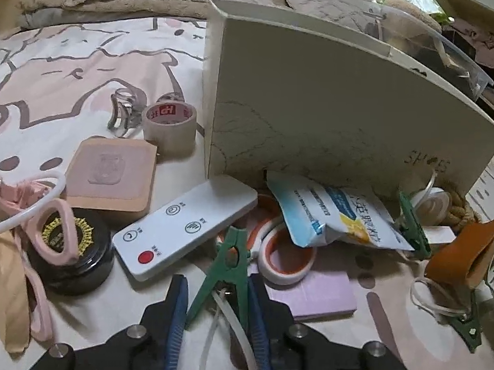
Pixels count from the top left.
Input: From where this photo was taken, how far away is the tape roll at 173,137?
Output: 19.1 centimetres
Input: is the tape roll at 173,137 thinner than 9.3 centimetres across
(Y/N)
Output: Y
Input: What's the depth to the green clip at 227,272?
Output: 11.7 centimetres
